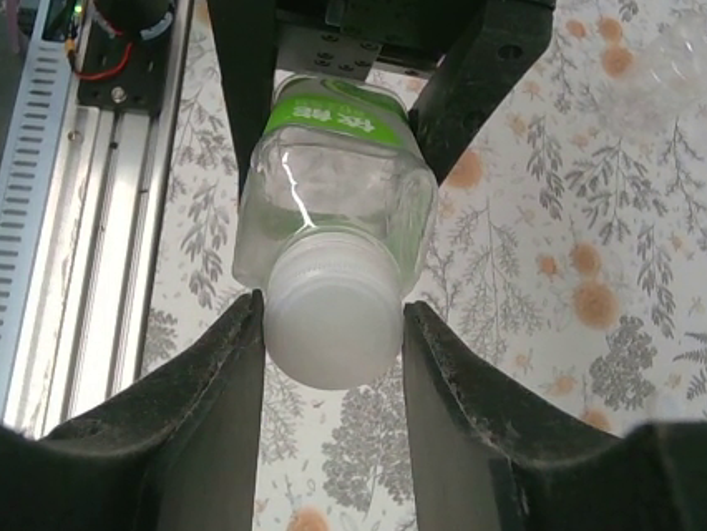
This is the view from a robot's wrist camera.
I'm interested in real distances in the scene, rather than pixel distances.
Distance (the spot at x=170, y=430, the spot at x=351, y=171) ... 4.5 in
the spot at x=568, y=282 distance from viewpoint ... 23.0 in
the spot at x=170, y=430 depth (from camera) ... 3.0 in
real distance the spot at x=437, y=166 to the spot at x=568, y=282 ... 15.1 in
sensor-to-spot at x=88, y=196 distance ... 20.9 in
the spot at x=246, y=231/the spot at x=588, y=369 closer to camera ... the spot at x=246, y=231
